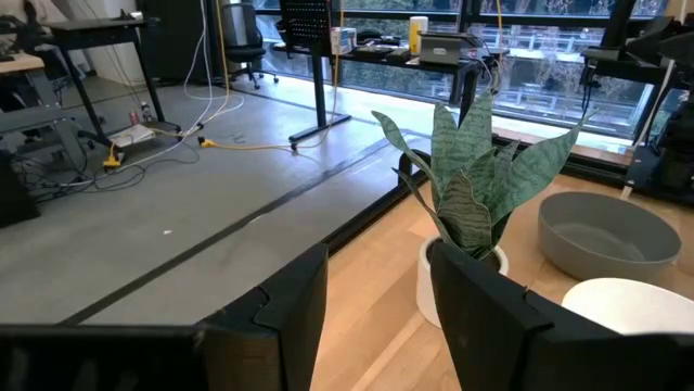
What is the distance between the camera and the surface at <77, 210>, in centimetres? That's 236.3 cm.
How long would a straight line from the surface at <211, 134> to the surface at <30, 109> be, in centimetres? I'd say 131.3 cm.
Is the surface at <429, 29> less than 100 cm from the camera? No.
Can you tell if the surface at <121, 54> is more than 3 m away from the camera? Yes.
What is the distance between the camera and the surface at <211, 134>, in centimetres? It's about 338.9 cm away.
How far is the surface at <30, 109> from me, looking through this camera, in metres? The camera is 2.419 m from the surface at <30, 109>.
